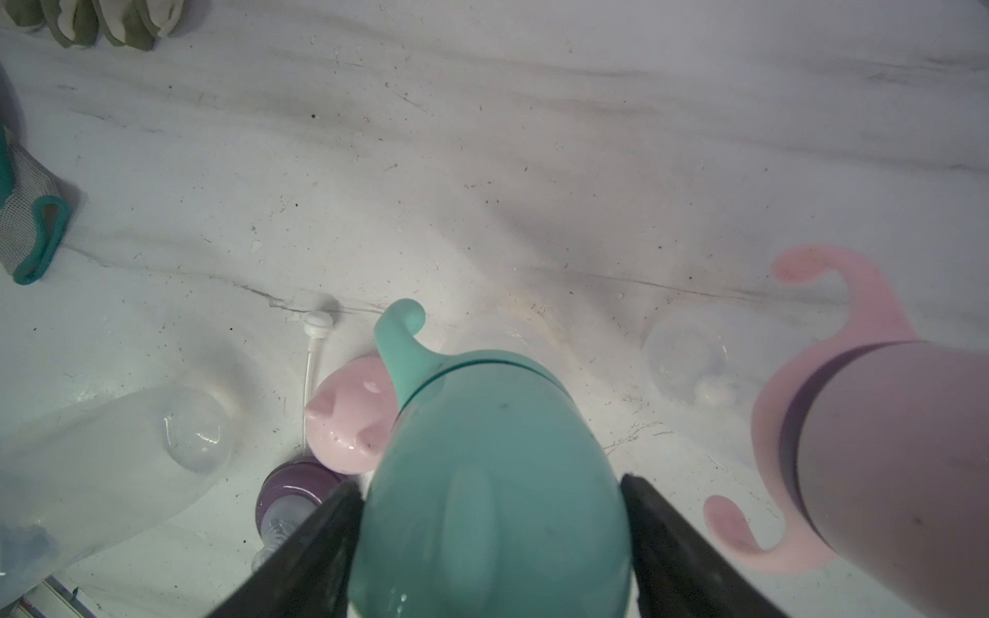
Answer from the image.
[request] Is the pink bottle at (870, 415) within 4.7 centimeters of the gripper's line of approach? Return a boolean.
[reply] False
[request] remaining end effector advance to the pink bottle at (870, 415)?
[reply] 0.8 centimeters.
